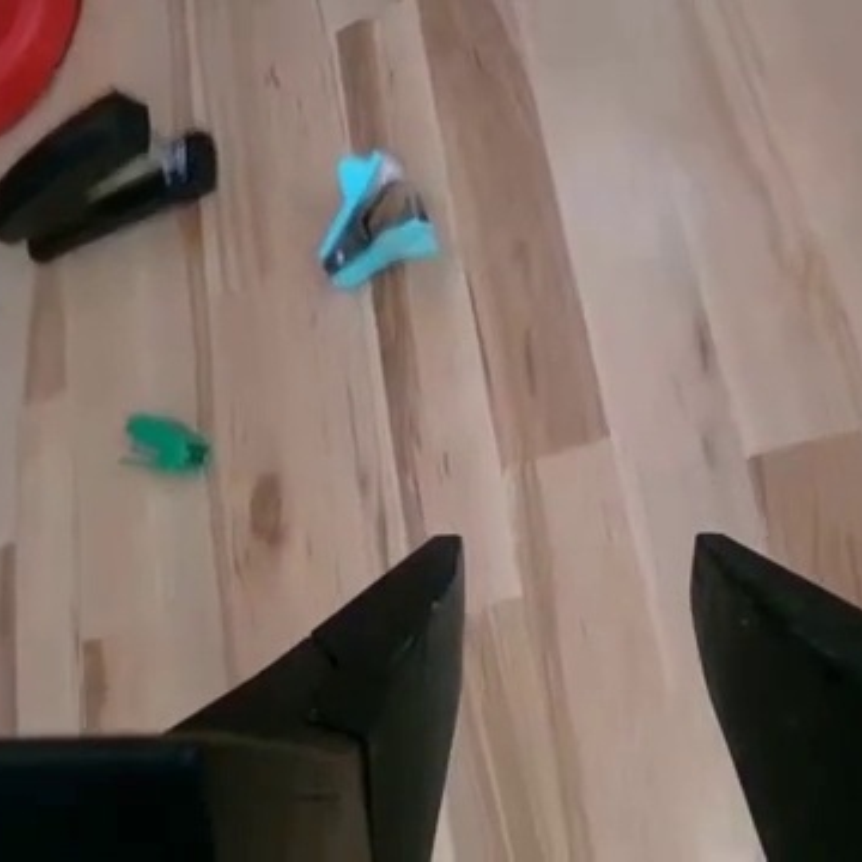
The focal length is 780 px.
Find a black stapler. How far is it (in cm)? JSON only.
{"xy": [94, 180], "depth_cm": 37.0}
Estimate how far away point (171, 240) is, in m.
0.39
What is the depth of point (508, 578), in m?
0.29
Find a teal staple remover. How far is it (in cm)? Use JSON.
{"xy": [381, 235], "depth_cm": 31.7}
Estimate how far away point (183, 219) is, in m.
0.39
